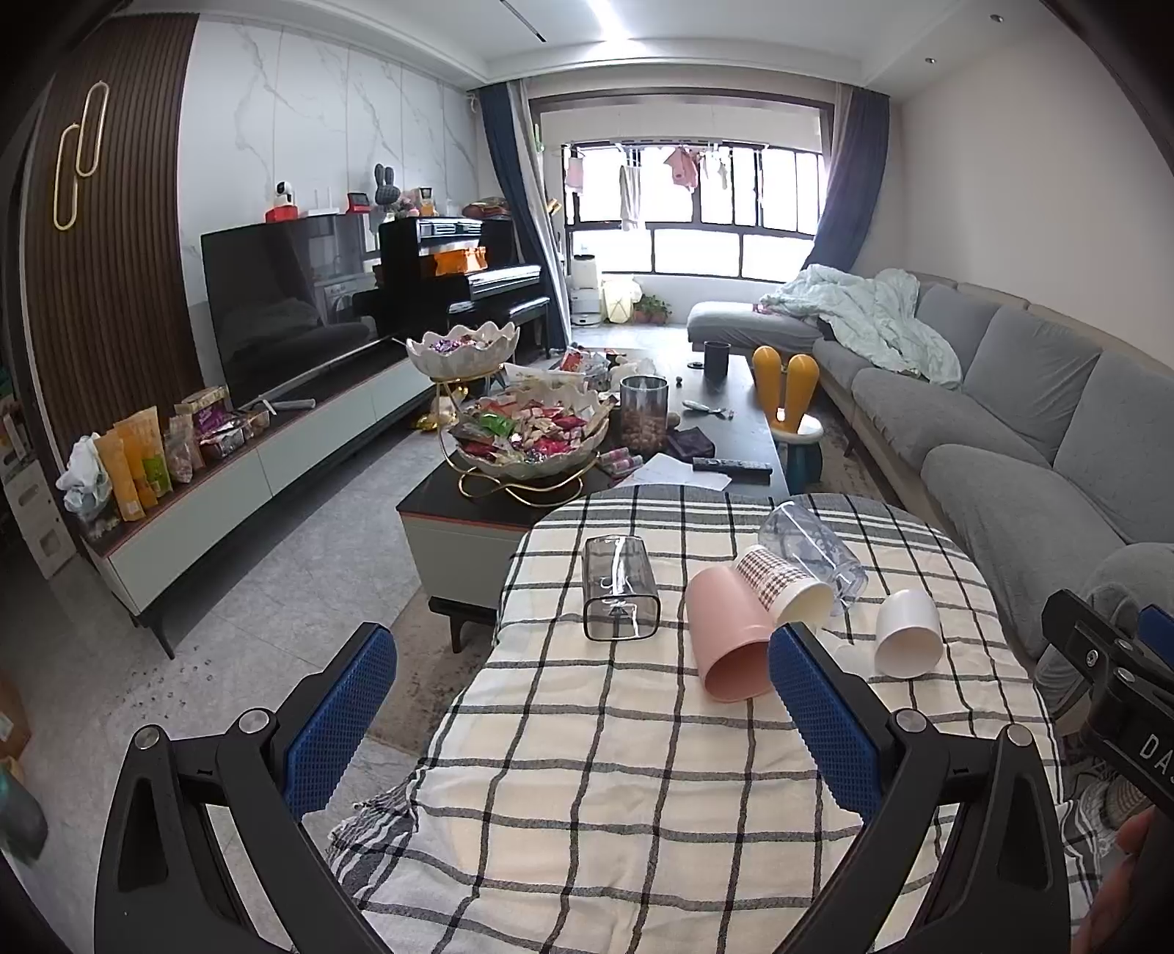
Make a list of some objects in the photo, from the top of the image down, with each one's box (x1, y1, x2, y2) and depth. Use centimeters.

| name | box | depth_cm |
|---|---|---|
| black television | [201, 214, 380, 408] | 142.3 |
| black piano | [354, 217, 550, 362] | 218.8 |
| glass jar | [620, 375, 669, 459] | 86.1 |
| black remote control | [693, 457, 773, 476] | 83.2 |
| clear plastic cup | [759, 500, 867, 616] | 42.6 |
| clear plastic cup | [583, 535, 660, 641] | 42.8 |
| patterned paper cup | [734, 545, 835, 632] | 34.7 |
| pink cup | [685, 564, 776, 702] | 31.7 |
| white cup | [873, 589, 944, 679] | 30.1 |

